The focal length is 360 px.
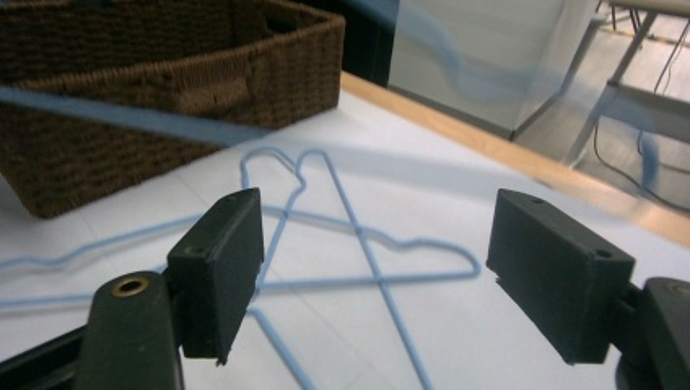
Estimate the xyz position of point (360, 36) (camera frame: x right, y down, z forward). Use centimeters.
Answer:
(8.4, -82.6, 184.4)

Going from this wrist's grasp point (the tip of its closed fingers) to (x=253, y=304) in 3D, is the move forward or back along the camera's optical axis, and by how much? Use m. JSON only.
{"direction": "forward", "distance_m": 0.149}

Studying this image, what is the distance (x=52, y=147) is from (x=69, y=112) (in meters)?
0.03

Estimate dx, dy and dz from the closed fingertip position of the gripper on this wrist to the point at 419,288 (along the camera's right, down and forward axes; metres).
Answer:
(0.051, 0.069, 0.170)

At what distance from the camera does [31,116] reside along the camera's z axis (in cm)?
26.6

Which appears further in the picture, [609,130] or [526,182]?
[609,130]

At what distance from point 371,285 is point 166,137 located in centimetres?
25.1

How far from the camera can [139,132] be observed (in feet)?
1.09

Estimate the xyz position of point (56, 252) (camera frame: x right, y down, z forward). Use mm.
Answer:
(-235, 48, 286)

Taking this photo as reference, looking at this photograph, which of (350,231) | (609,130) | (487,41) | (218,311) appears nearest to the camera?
(218,311)

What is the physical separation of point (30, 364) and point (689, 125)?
1822 millimetres

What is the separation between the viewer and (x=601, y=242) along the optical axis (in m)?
0.07

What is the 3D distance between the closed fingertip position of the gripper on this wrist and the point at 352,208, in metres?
0.24

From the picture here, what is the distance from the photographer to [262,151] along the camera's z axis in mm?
417

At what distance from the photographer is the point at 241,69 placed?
372 mm

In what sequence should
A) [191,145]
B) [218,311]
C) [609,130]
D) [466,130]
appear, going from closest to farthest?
[218,311]
[191,145]
[466,130]
[609,130]

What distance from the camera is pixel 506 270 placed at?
9.4 cm

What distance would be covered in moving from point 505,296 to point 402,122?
28.2 centimetres

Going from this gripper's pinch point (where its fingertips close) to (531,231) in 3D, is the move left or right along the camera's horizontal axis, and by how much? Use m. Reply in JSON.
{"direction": "right", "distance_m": 0.036}

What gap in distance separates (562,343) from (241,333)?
21.5cm

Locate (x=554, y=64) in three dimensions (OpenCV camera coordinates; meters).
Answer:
(1.021, -0.634, 1.709)

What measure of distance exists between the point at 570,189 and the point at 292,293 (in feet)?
1.18

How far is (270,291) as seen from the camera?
0.27m

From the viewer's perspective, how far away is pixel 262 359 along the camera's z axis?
0.757ft

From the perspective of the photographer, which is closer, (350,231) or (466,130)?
(350,231)

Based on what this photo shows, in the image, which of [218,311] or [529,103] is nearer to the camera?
[218,311]

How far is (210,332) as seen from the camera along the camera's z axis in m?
0.07
